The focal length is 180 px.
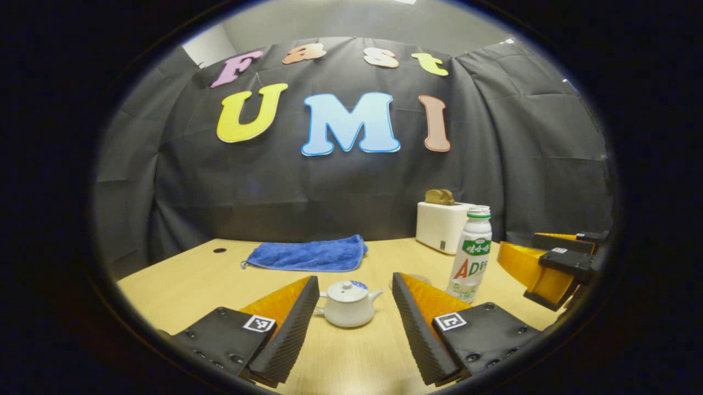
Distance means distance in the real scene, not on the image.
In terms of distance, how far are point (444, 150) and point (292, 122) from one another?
65.9cm

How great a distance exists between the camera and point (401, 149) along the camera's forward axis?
670 millimetres

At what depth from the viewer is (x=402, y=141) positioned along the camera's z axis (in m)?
0.666

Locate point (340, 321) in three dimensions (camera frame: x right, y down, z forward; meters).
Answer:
(-0.025, 0.209, 0.214)

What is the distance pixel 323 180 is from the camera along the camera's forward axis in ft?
2.210

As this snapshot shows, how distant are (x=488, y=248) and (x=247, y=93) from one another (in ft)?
3.572

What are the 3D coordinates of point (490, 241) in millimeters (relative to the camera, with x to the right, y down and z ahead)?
(203, 69, 205)

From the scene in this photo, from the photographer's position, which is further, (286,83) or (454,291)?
(286,83)

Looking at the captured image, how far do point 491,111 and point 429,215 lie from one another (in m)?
0.684

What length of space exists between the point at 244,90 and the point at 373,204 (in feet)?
3.088

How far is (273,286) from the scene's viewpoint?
0.350m

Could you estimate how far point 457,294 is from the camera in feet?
0.736

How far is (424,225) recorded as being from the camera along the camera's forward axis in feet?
2.027

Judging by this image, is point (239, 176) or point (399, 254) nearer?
point (399, 254)

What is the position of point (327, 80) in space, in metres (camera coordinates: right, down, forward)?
(-0.135, -0.645, 0.641)

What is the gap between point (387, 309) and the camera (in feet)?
0.888

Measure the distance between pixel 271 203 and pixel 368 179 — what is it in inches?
15.90

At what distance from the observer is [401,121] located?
659 mm

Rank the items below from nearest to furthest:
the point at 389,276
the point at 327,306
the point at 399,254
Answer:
the point at 327,306, the point at 389,276, the point at 399,254

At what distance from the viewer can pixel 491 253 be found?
0.430m

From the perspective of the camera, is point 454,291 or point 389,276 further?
point 389,276

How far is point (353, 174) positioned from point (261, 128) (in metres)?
0.454

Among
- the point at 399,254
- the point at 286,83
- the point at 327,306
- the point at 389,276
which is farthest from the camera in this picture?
the point at 286,83
